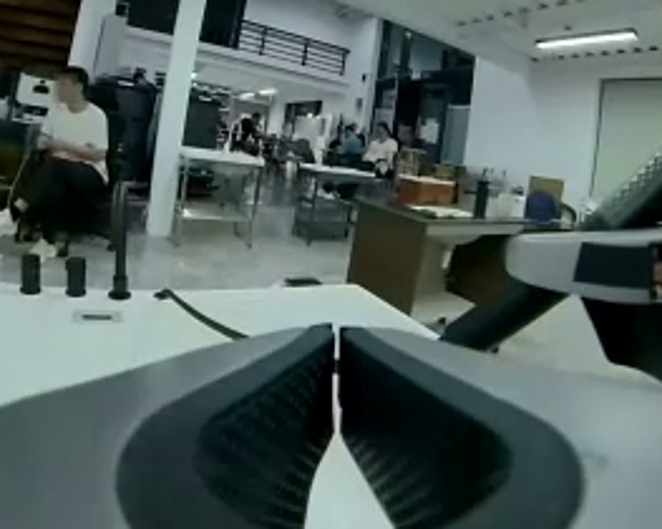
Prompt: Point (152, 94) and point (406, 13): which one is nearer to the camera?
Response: point (152, 94)

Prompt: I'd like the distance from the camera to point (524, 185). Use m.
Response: 5.3 m

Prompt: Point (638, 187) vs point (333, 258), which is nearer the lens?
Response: point (638, 187)

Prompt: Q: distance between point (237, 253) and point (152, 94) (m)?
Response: 1.7 m

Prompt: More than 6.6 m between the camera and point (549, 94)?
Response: nope

